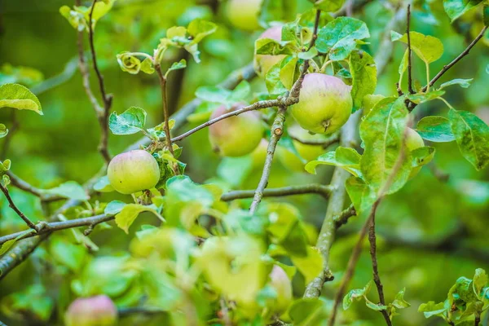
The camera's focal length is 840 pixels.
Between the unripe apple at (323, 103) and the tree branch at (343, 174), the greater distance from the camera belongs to the tree branch.
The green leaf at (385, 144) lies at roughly 70.9 centimetres from the camera.
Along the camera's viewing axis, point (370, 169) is 70.6 centimetres out.
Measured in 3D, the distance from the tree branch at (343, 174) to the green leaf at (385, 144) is 30.1 centimetres.
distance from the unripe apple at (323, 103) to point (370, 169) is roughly 10.7 centimetres
